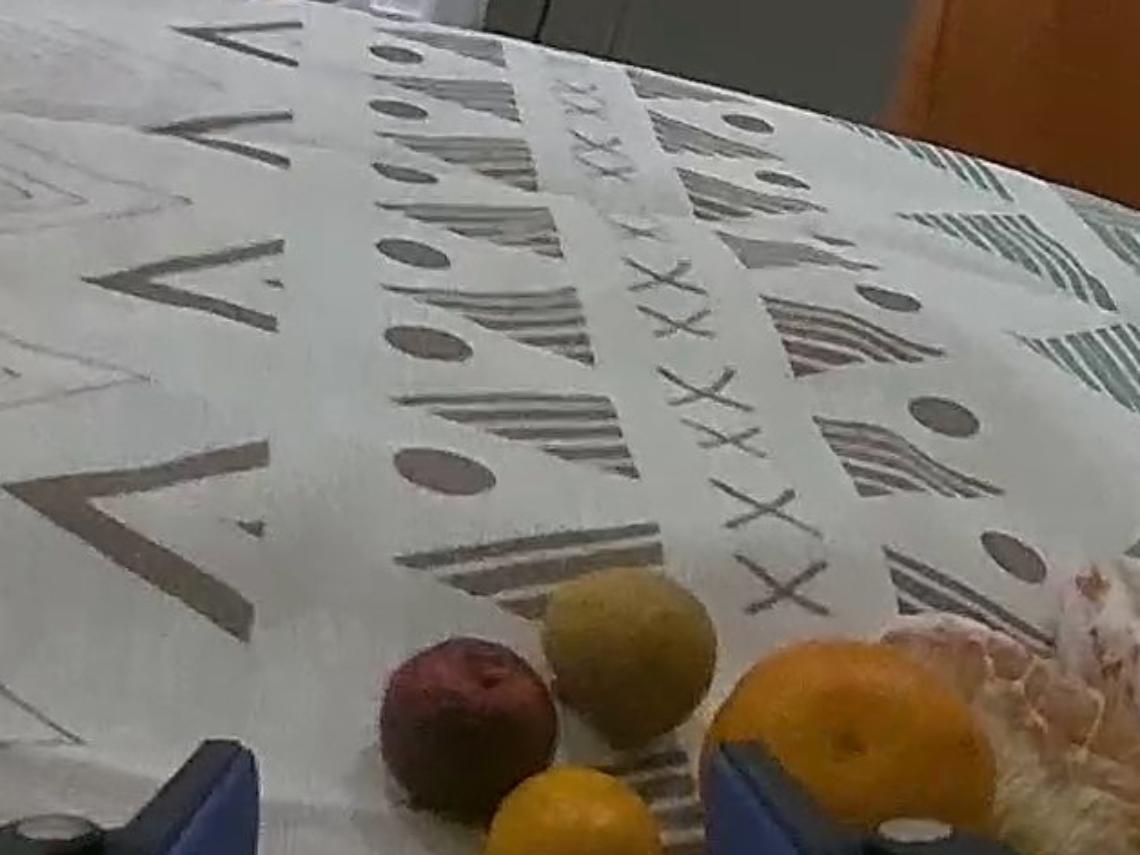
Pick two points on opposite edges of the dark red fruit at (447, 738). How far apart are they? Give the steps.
Actual span ~ 2.6 cm
Edges: (396, 786), (529, 665)
Span in the image = sqrt((529 - 396)**2 + (786 - 665)**2) = 180 px
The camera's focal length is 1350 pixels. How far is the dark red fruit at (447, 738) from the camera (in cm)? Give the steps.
Depth = focal length * actual span / span in the image = 1350 * 2.6 / 180 = 19.5 cm
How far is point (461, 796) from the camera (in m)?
0.19
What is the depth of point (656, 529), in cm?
24.5
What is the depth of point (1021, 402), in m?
0.33
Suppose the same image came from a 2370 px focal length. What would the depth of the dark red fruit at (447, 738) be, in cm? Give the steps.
Depth = focal length * actual span / span in the image = 2370 * 2.6 / 180 = 34.2 cm
